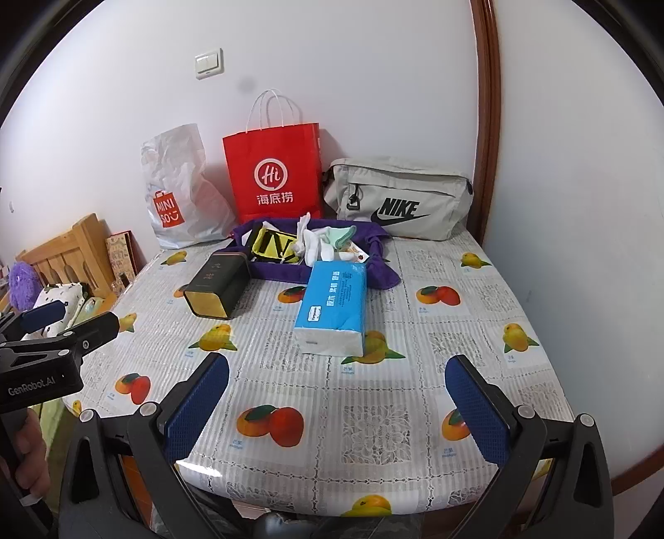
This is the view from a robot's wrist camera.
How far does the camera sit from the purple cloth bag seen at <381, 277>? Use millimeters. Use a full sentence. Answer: The purple cloth bag seen at <381, 277> appears at a camera distance of 452 mm.
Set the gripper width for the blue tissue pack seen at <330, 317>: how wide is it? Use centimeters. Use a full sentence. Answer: Width-wise, the blue tissue pack seen at <330, 317> comes in at 8.9 cm.
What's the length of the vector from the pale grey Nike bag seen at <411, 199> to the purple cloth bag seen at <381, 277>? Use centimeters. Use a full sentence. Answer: In the real scene, the pale grey Nike bag seen at <411, 199> and the purple cloth bag seen at <381, 277> are separated by 23.7 cm, point to point.
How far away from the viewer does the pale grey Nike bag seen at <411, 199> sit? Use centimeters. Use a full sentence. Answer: In this image, the depth of the pale grey Nike bag seen at <411, 199> is roughly 56.1 cm.
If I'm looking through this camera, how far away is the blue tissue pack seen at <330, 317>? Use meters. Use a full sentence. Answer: The blue tissue pack seen at <330, 317> is at a depth of 0.330 m.
